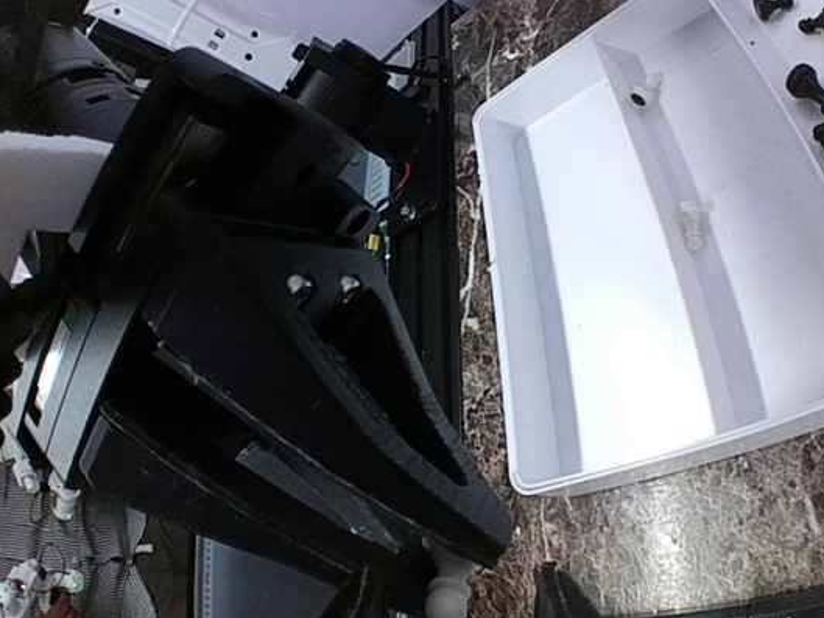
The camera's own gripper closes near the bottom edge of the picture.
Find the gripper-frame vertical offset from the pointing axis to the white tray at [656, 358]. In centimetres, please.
Move 3.9 centimetres down.

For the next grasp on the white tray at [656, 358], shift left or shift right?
I'd say right.

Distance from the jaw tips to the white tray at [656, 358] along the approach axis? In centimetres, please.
16.3 centimetres more.

